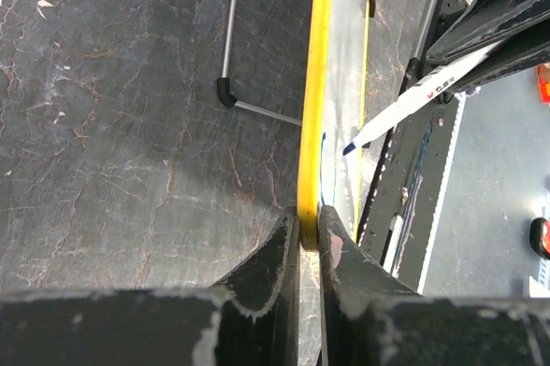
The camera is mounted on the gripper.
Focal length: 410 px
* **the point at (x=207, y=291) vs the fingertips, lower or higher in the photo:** Lower
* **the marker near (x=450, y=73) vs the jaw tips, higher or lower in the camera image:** Higher
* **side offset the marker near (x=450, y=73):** Right by 6.2 cm
